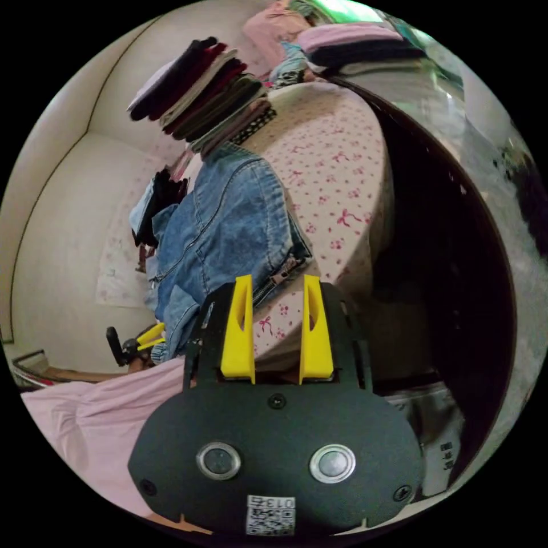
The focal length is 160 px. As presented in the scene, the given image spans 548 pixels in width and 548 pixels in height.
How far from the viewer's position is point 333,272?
0.21 metres

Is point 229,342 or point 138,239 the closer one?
point 229,342

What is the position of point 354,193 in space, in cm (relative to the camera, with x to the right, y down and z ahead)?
(12.0, -13.1, 20.9)

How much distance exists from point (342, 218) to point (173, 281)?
550 millimetres

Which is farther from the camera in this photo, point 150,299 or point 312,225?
point 150,299

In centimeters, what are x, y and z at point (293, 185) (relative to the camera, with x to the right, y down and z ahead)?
(3.3, -18.2, 28.2)

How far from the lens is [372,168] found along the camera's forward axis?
0.634 feet

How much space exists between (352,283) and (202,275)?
1.104ft

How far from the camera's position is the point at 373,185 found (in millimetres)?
193

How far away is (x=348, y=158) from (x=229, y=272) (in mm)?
311

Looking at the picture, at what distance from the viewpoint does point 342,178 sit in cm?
22.3

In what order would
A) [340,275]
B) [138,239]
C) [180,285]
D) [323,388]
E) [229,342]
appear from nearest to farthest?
[323,388], [229,342], [340,275], [180,285], [138,239]

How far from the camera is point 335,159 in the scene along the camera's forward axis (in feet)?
0.77

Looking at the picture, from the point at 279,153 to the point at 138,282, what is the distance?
7.530 feet

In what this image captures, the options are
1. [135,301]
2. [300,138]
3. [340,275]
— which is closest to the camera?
[340,275]

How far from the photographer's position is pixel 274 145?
345 millimetres

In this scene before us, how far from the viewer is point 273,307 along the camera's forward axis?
0.858ft

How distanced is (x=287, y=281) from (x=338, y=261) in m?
0.08

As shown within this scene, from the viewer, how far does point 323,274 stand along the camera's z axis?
0.22 metres

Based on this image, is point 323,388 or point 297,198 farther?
point 297,198

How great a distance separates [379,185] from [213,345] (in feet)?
0.91

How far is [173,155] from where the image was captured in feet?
6.40

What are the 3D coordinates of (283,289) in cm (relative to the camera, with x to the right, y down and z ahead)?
(1.2, 1.7, 25.7)
